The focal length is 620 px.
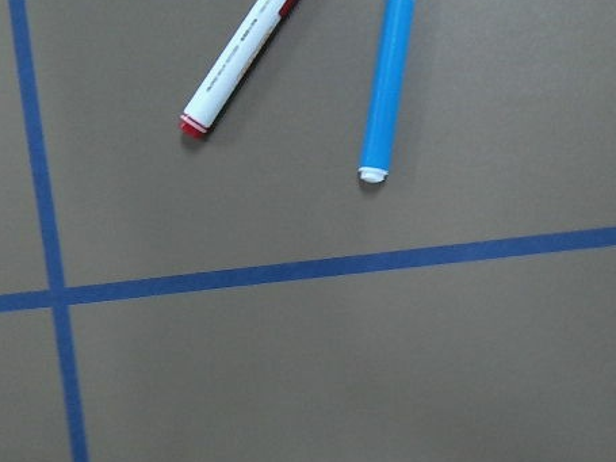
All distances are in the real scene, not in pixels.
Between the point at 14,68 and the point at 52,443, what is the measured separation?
0.708 feet

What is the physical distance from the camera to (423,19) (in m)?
0.334

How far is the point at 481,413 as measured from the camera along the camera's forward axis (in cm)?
32.3

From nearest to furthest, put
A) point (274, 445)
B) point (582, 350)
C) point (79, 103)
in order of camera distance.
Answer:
point (582, 350) < point (274, 445) < point (79, 103)

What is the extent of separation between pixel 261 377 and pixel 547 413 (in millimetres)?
154

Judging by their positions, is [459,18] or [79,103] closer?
[459,18]

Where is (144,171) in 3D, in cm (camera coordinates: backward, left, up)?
(-35.7, 9.1, 3.3)

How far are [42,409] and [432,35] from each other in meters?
0.302

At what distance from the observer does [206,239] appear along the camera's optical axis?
35.0 cm

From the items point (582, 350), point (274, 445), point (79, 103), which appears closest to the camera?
point (582, 350)

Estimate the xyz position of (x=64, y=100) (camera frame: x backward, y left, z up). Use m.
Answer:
(-0.366, 0.138, 0.073)

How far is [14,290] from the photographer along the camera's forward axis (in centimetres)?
36.8

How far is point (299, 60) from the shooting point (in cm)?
34.5

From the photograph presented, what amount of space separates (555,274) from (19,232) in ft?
0.981

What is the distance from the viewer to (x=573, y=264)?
0.318 m

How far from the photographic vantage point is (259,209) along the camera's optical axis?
1.135ft

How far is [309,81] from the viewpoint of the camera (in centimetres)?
34.4

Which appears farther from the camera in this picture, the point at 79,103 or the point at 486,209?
the point at 79,103

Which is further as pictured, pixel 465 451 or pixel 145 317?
pixel 145 317

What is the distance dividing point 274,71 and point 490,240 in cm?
14.9

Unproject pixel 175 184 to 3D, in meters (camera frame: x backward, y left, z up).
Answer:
(-0.354, 0.073, 0.025)

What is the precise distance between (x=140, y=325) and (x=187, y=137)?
0.109 m

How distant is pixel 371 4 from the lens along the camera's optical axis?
0.339 metres
